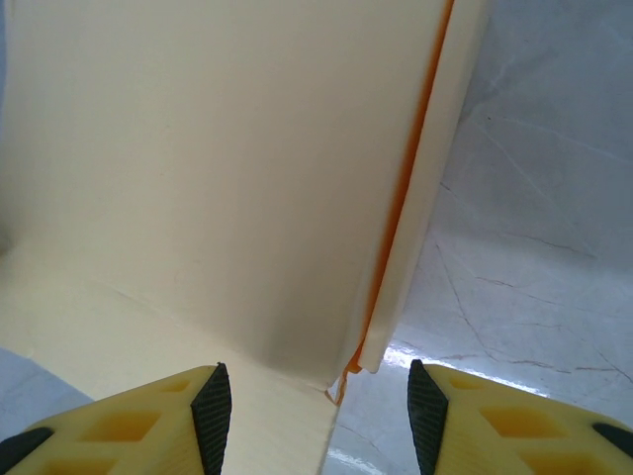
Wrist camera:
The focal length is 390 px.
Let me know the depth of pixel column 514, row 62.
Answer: around 11.1 cm
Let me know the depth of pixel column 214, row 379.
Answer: around 8.1 cm
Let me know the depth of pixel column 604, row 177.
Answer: around 10.8 cm
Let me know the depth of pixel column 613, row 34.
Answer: around 10.1 cm
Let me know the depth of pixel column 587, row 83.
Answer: around 10.5 cm
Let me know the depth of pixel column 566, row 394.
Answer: around 12.5 cm
